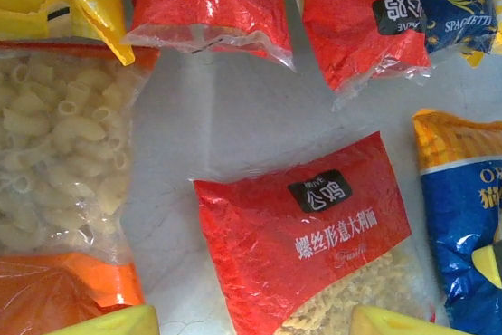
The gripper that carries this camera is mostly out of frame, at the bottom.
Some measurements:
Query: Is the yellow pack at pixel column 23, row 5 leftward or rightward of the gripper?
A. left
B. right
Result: A
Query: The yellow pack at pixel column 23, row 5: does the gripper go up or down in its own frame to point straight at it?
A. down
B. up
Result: B
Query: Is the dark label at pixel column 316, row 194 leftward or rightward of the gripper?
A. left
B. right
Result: B
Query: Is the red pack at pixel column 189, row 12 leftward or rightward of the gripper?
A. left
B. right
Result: A
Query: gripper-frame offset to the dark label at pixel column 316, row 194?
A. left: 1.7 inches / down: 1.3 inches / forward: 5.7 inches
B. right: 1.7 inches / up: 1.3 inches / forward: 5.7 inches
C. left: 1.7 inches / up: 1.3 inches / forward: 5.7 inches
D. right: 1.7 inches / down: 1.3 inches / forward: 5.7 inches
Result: D
